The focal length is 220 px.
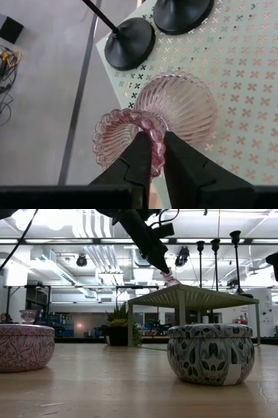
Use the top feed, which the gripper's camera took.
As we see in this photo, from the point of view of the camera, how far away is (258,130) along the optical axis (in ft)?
0.560

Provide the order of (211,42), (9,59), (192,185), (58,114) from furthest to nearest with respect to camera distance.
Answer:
(9,59)
(58,114)
(211,42)
(192,185)

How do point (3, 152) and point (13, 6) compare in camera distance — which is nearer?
point (3, 152)

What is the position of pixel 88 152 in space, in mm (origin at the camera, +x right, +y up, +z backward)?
(-356, -341, -1533)

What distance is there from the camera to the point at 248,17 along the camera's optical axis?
199mm

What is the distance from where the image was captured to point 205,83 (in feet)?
0.657

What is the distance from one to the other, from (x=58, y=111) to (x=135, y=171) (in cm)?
191.0

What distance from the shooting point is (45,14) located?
8.179 ft

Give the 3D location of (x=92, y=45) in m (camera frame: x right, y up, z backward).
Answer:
(-0.403, 0.514, -1.881)

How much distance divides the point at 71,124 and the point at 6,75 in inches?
55.66

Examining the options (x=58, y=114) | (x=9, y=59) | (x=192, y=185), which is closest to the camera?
(x=192, y=185)

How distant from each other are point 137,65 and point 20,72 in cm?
252.6

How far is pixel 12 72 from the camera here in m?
2.483

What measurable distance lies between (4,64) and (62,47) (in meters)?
0.966

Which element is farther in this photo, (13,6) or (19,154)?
(13,6)

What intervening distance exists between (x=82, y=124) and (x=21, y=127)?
32.08 inches

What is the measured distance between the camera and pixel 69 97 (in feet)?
6.000

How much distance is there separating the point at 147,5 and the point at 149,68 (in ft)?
0.301

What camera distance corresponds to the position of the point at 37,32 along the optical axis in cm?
247.1

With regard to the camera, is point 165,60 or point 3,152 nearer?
point 165,60

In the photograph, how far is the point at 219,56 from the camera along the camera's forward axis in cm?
20.3

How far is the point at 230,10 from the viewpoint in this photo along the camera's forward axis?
21.1 centimetres

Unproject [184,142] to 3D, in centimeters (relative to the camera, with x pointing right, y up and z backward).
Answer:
(1.9, -1.6, -9.1)
